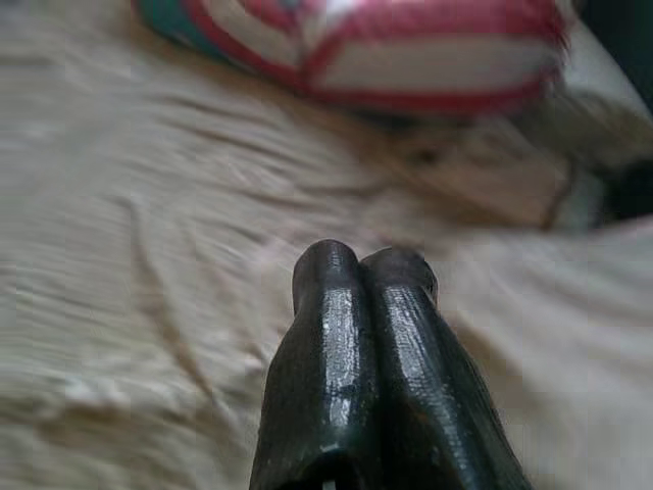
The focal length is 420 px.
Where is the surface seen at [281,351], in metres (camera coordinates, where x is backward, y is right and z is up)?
(-0.068, -0.008, -0.018)

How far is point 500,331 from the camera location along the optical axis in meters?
0.382

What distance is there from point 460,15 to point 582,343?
1.484 feet

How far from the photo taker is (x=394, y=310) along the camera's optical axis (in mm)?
67

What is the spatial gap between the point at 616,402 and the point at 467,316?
13.5cm

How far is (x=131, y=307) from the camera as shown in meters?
0.422

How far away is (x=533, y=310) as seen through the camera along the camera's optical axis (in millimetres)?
403

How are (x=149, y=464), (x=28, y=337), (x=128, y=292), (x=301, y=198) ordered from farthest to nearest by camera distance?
(x=301, y=198)
(x=128, y=292)
(x=28, y=337)
(x=149, y=464)

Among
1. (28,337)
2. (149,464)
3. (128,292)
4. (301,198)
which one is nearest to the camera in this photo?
(149,464)

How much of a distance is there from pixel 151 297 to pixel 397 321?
0.422 metres

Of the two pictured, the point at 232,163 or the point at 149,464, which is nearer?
the point at 149,464

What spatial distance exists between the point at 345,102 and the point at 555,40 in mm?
347

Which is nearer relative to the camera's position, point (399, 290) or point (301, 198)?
point (399, 290)

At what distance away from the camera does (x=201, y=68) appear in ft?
2.659

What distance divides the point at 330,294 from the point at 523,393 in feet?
1.087

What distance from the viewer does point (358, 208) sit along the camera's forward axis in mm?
627

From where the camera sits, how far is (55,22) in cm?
83.8

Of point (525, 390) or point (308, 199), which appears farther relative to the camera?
point (308, 199)

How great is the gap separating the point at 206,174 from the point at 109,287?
0.749 ft

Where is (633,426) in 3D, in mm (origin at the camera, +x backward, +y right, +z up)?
(-323, 241, -145)

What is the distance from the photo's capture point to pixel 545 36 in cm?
53.8

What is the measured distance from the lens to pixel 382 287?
73mm

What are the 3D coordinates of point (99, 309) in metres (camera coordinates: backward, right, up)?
(-0.413, -0.236, -0.067)
